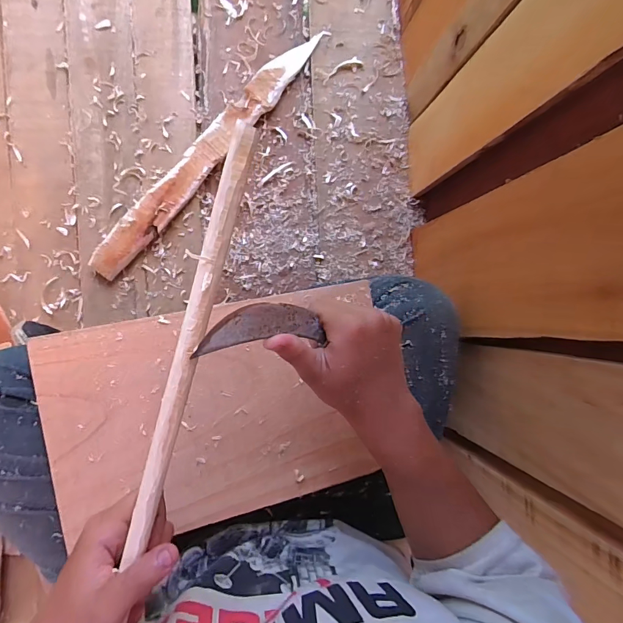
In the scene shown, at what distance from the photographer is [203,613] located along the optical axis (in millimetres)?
313

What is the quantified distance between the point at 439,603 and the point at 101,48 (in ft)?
2.580

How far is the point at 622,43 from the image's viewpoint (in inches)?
11.32

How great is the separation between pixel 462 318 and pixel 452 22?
14.83 inches

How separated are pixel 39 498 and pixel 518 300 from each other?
1.696 feet

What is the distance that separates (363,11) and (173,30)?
0.306m

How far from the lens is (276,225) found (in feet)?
2.087

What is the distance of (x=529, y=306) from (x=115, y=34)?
686 millimetres

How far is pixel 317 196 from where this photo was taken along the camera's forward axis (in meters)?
0.641

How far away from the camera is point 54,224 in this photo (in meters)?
0.585

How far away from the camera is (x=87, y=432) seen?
1.193ft

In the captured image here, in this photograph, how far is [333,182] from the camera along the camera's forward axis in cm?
64.5

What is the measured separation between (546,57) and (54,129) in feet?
2.071

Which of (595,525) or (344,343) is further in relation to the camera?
(595,525)

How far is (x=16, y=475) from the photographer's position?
36.7 centimetres

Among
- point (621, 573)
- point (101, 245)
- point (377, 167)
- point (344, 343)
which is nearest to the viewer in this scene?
point (344, 343)

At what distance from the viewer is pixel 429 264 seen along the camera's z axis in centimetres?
61.8

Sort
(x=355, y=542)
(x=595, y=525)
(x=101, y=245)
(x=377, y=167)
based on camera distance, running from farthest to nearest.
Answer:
(x=377, y=167), (x=101, y=245), (x=355, y=542), (x=595, y=525)

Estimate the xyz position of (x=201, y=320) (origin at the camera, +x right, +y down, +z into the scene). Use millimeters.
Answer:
(-61, 5, 223)

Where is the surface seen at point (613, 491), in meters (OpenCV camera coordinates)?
(0.250, 0.149, 0.331)

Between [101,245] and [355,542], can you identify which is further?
[101,245]

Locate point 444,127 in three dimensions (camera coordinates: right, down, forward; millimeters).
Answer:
(181, -250, 544)

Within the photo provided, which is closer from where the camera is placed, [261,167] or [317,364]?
[317,364]
